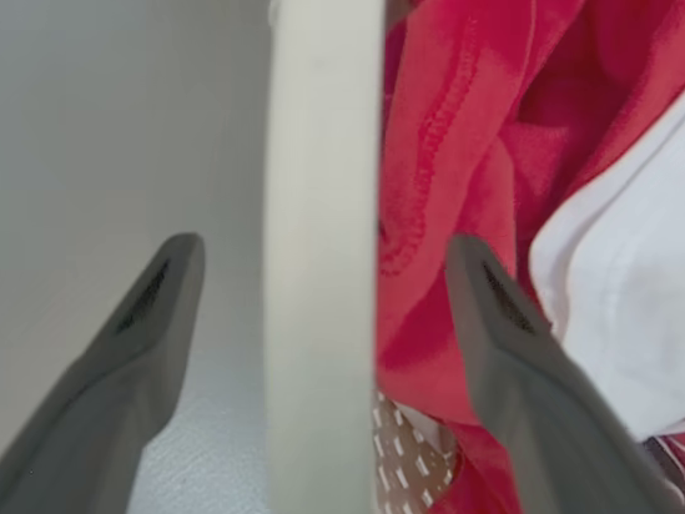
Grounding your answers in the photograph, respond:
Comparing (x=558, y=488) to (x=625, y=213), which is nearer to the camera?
(x=558, y=488)

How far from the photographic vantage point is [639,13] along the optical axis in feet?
0.407

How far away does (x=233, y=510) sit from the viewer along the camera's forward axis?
0.233 m

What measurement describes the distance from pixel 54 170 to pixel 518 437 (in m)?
0.185

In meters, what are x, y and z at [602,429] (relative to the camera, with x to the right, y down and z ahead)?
(0.029, 0.019, 0.070)

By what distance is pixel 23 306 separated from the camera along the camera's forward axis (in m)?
0.209

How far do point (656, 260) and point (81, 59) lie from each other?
18.5cm

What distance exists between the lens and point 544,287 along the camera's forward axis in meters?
0.138

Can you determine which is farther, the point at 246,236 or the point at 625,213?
the point at 246,236

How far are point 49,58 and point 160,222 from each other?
6.8 centimetres

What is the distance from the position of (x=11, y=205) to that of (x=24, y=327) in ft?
0.145

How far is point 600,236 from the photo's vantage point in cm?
13.7

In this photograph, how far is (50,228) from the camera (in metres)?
0.207

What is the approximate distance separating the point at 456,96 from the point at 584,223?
0.046 metres

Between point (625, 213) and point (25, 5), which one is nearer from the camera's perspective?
point (625, 213)

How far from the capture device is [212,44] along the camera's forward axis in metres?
0.203

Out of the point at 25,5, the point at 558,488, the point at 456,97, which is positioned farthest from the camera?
the point at 25,5

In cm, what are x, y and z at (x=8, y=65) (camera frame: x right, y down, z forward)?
(-11.5, -6.6, 19.5)

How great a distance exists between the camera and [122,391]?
0.245 ft

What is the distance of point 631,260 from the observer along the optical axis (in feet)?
0.462

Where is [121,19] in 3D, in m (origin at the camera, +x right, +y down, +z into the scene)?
(-0.076, -0.082, 0.198)

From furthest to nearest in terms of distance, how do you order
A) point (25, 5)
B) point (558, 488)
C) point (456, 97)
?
point (25, 5), point (456, 97), point (558, 488)
